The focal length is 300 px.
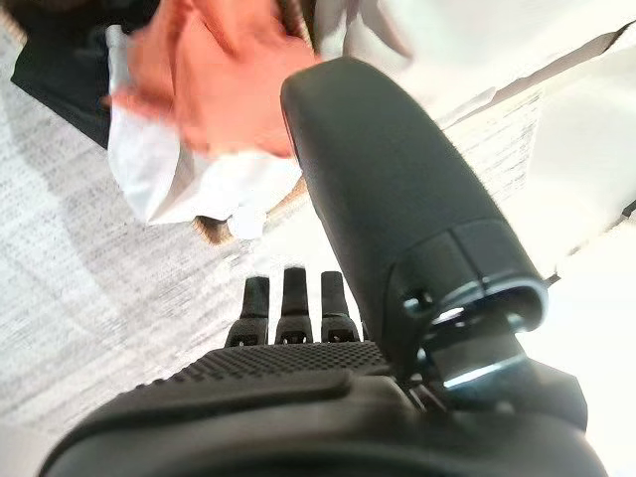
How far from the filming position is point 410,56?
0.36 metres

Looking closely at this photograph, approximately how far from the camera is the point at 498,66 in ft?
1.22

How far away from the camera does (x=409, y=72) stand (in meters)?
0.38

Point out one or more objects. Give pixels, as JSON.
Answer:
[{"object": "white cloth", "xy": [190, 180]}]

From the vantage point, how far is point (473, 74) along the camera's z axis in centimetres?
37.9

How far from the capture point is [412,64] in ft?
1.21
